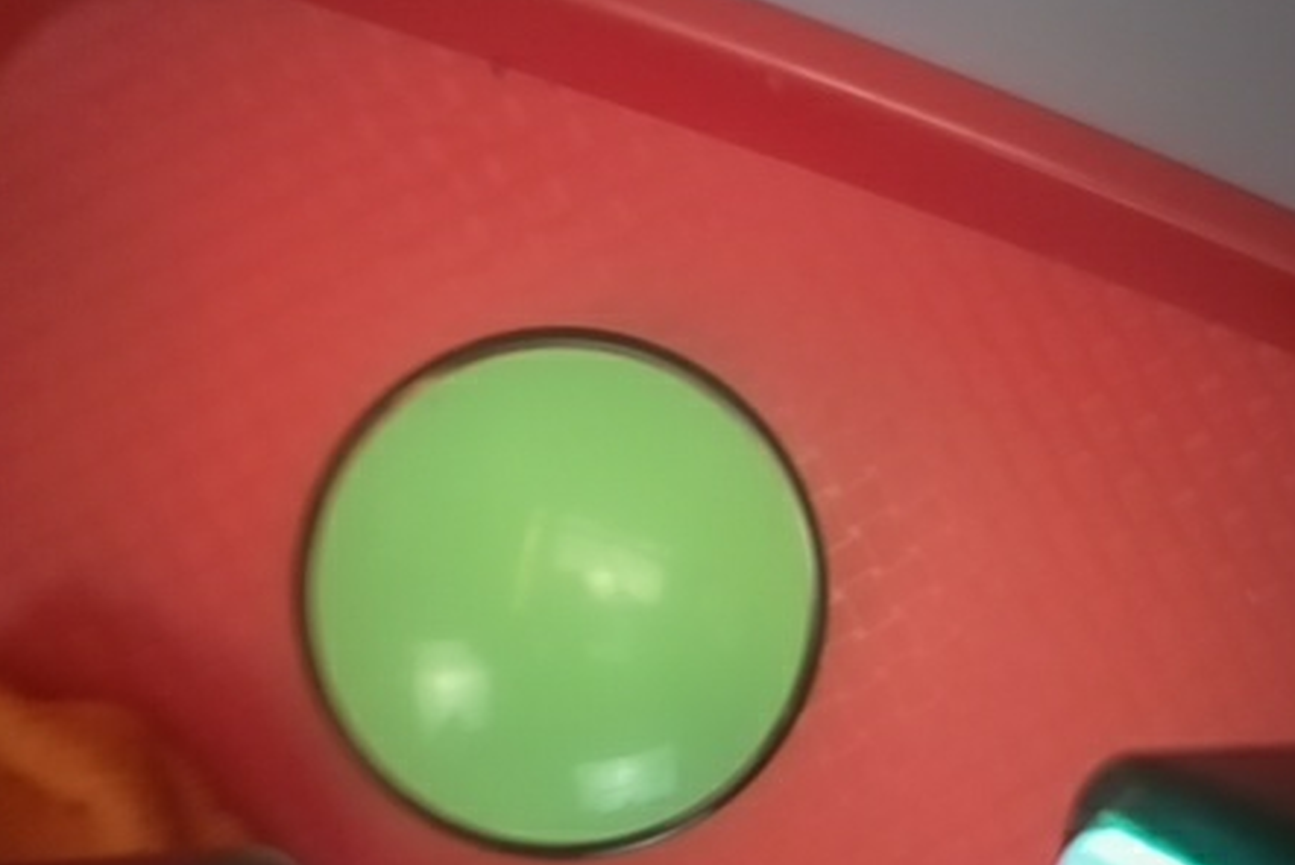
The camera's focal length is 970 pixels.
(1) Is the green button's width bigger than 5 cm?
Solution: yes
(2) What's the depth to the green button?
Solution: around 13.6 cm
